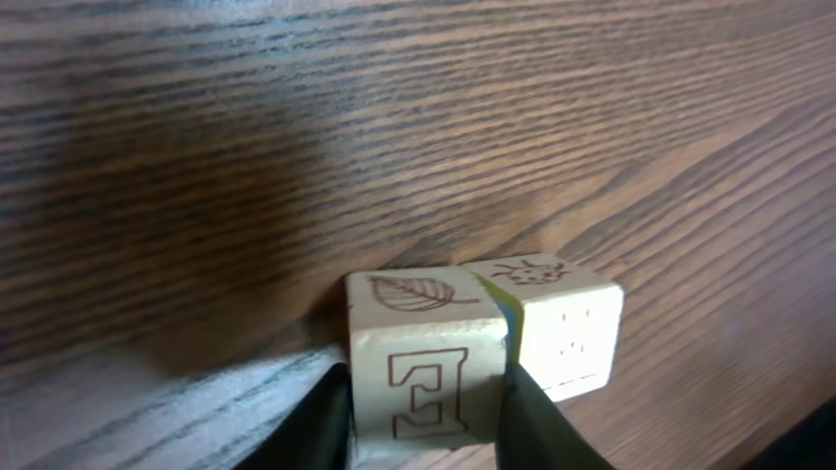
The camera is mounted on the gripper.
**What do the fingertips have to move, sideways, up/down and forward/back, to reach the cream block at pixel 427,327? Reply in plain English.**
0.3 centimetres to the right, 2.1 centimetres up and 0.6 centimetres back in the hand's frame.

